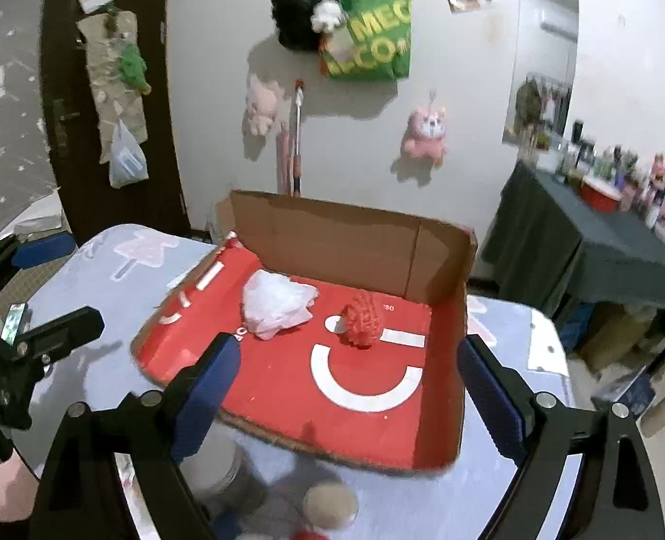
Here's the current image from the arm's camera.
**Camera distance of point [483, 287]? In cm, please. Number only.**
148.9

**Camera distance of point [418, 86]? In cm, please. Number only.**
102.5

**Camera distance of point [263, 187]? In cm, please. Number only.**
153.9

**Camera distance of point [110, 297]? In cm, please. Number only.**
42.3

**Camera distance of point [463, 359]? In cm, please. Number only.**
10.3

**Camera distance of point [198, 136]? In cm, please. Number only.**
144.9

